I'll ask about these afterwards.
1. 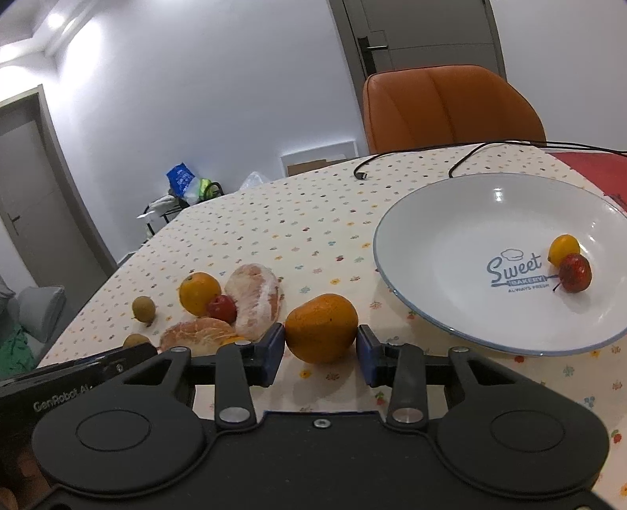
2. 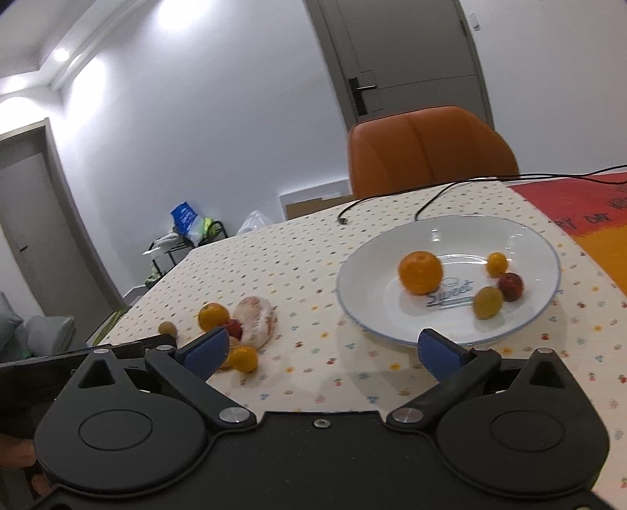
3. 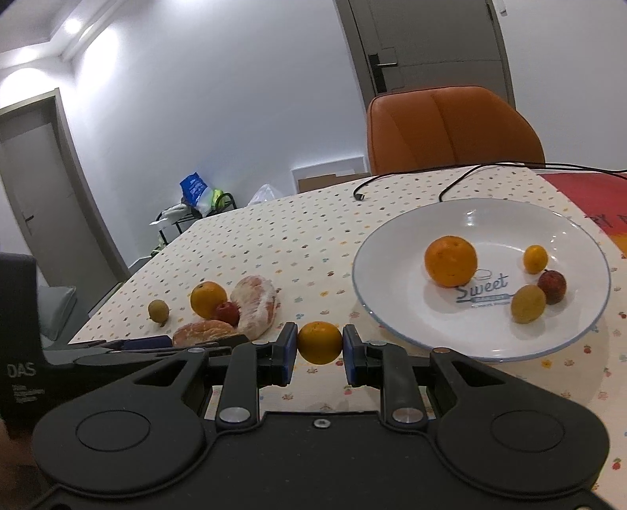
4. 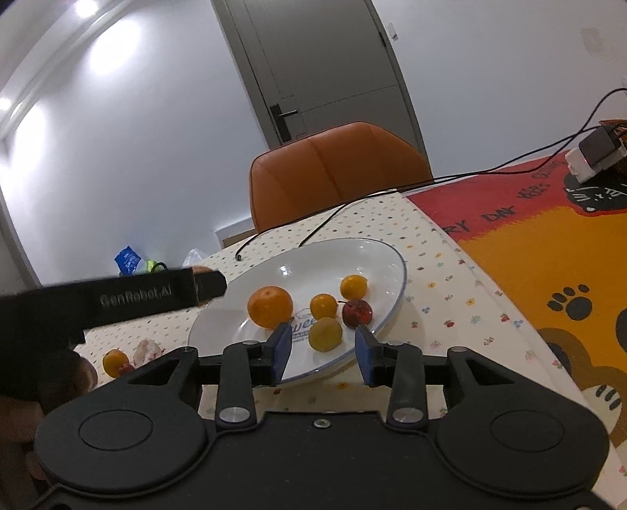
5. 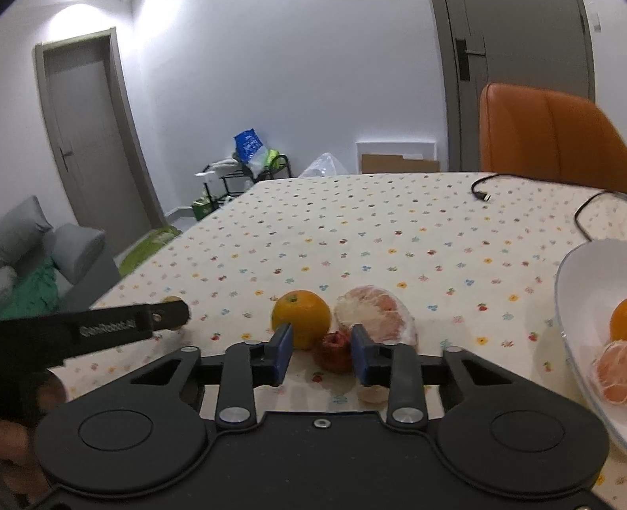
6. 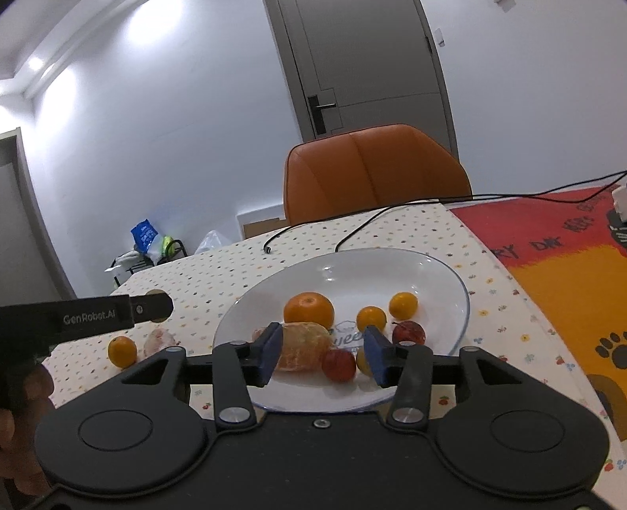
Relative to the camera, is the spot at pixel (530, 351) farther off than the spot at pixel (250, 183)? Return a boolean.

false

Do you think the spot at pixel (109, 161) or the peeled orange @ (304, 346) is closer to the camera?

the peeled orange @ (304, 346)

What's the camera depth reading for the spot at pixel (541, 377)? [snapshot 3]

12.8 centimeters

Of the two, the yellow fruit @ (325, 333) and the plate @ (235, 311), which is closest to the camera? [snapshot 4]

the yellow fruit

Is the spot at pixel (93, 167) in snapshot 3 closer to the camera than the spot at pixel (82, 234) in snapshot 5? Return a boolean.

false

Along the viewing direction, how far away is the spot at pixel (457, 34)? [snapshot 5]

103.3 centimeters

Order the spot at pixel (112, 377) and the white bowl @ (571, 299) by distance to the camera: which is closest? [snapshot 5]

the white bowl @ (571, 299)

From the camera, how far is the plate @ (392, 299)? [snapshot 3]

21.5 centimeters

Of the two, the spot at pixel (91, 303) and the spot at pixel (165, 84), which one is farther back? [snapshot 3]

the spot at pixel (91, 303)

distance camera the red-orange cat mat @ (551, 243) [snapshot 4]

23.3 centimeters

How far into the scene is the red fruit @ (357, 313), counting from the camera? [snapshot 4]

22.5 centimeters

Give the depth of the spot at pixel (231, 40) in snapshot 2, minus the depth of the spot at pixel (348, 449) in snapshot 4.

138.6 centimeters

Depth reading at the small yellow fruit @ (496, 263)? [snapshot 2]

23.9 centimeters

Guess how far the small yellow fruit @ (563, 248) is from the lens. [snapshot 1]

14.7 centimeters

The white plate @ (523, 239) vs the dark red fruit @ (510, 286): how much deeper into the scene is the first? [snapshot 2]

3.5 centimeters

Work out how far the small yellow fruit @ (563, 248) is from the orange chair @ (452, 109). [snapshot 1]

55.9 centimeters

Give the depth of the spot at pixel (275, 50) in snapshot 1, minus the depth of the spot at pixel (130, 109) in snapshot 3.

-40.2 centimeters

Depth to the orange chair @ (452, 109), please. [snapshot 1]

57.0 centimeters

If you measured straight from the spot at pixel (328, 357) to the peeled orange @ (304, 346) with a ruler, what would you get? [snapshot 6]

1.9 centimeters

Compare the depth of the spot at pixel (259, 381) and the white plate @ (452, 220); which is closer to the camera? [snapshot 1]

the spot at pixel (259, 381)

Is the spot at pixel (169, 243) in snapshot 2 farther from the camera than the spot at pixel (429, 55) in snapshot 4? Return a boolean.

true

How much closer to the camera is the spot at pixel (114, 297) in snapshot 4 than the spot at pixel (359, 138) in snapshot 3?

149.8 centimeters

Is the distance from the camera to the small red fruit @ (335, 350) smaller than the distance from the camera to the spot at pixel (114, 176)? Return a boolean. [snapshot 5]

true

